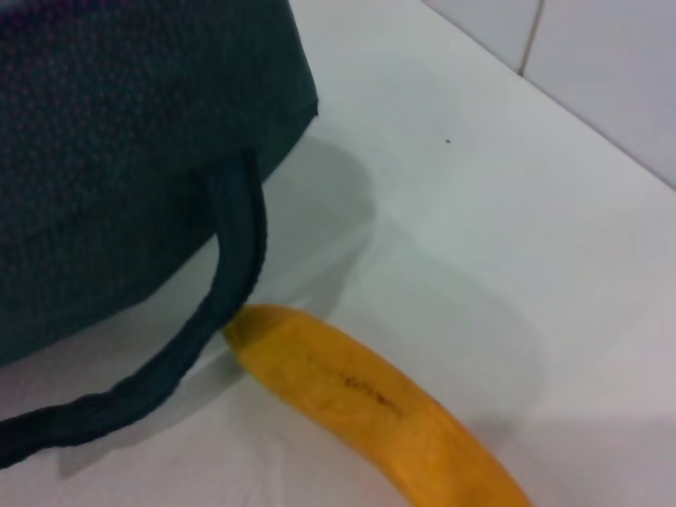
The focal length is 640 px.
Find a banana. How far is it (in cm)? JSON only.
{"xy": [322, 372], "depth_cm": 23.0}
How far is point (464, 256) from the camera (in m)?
0.299
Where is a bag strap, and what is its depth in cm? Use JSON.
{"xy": [76, 423], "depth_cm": 21.9}
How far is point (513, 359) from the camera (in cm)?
27.0
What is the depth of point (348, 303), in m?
0.280
